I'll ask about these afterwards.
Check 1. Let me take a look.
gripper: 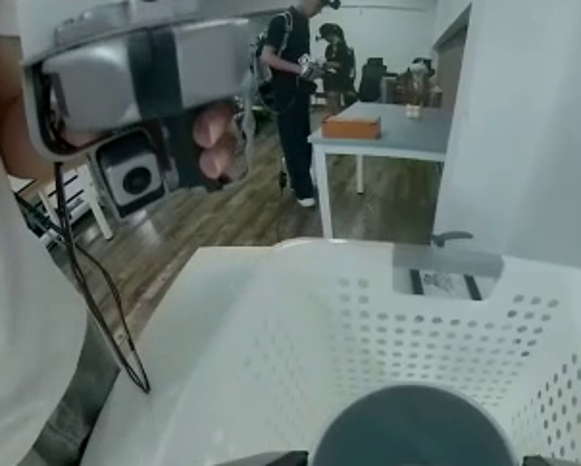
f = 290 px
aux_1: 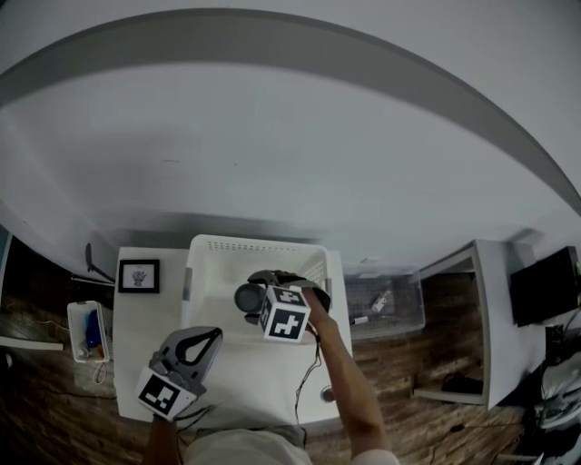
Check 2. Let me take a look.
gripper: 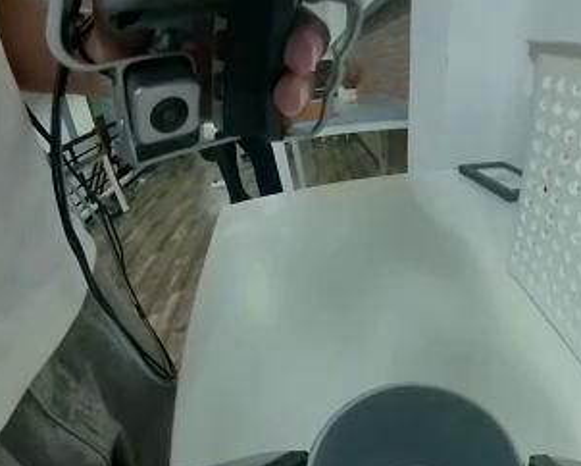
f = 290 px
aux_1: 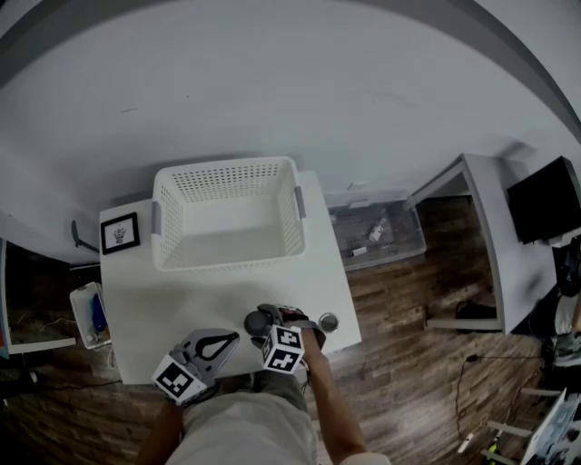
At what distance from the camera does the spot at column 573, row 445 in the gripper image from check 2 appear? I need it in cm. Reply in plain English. The camera is 8.9 cm from the spot at column 573, row 445 in the gripper image from check 2.
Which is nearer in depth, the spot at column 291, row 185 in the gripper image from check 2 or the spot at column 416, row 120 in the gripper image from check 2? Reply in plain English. Pretty sure it's the spot at column 416, row 120 in the gripper image from check 2.
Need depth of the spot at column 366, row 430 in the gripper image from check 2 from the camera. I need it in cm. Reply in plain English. Somewhere near 7.6 cm.
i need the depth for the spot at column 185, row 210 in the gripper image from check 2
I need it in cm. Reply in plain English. Approximately 302.6 cm.
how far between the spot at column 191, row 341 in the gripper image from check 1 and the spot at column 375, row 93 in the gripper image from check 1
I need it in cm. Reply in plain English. About 637.8 cm.
